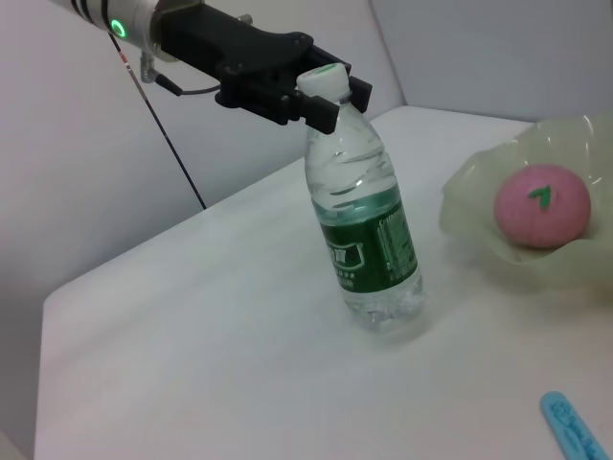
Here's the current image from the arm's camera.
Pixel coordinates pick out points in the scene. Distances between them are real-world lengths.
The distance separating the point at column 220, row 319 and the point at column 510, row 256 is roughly 10.8 inches.
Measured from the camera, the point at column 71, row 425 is 19.3 inches away.
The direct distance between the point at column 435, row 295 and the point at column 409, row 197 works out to 7.5 inches.
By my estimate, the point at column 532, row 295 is 16.1 inches from the camera.
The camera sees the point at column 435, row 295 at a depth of 17.8 inches.
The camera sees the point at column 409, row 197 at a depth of 24.4 inches.
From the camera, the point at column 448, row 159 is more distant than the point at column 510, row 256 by 10.0 inches.
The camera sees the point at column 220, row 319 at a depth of 21.6 inches.
